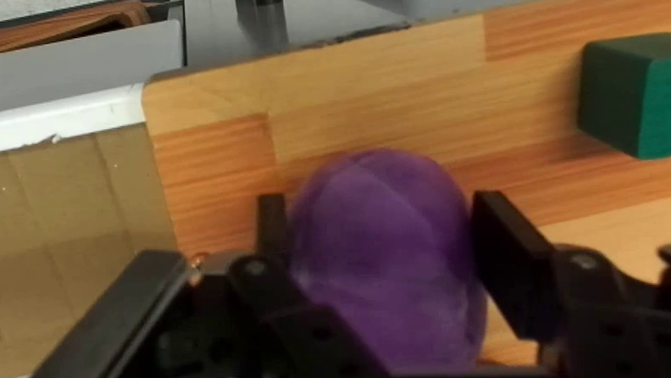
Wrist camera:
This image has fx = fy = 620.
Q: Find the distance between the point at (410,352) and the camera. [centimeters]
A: 15.8 cm
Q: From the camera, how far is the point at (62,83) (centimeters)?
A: 22.7 cm
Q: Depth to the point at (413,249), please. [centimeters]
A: 16.2 cm
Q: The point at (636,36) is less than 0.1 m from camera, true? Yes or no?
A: No
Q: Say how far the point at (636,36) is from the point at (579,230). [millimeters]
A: 67 mm
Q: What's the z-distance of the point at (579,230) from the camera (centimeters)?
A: 22.7 cm
